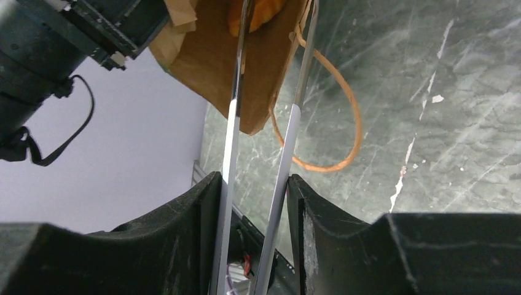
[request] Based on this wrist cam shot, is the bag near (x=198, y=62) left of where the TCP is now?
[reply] yes
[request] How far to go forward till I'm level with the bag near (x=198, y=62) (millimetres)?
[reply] 143 millimetres
